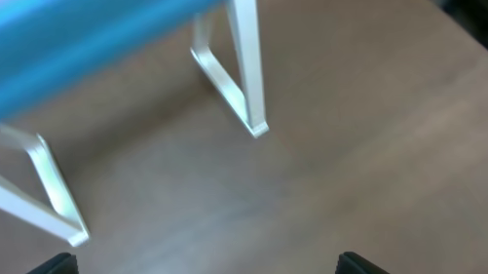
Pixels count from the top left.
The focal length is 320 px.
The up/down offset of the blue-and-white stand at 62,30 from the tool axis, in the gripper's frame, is 4.7 cm up.
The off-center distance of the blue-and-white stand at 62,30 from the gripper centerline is 10.6 cm to the left.
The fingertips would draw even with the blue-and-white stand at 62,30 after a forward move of 17.0 cm.
